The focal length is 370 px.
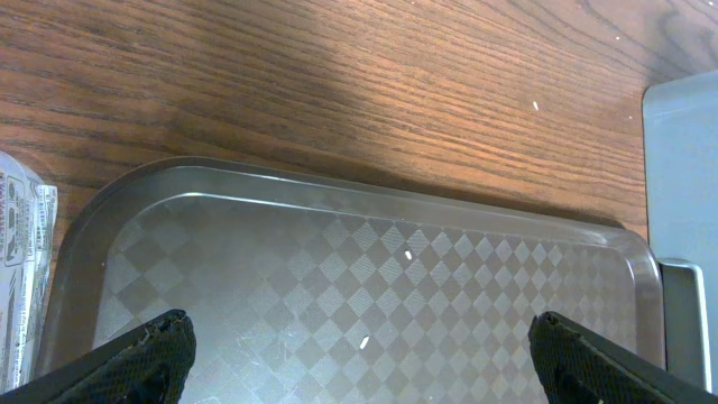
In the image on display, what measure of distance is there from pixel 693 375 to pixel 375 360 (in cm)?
29.1

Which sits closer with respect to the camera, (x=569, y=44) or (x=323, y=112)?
(x=323, y=112)

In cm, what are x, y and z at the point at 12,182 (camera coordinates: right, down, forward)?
(-10.5, -0.6, 10.9)

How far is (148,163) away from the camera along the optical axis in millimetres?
164

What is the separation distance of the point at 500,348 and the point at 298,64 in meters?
0.220

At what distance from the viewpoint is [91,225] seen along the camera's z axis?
0.147 m

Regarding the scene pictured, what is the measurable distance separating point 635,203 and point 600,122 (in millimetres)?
83

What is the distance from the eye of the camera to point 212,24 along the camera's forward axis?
18.3 cm

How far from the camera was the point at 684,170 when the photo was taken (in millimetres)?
310

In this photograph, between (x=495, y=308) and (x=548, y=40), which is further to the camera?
(x=548, y=40)

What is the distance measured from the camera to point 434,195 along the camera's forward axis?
9.16 inches

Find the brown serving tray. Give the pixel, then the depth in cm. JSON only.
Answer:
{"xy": [336, 258], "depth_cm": 19.9}

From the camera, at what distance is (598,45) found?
1.074 feet

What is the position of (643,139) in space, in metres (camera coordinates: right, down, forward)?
(0.270, -0.061, 0.346)

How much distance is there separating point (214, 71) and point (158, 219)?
78 mm

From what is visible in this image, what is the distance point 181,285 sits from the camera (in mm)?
165

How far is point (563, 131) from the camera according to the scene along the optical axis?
0.295m

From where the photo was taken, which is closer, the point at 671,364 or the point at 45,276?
the point at 45,276
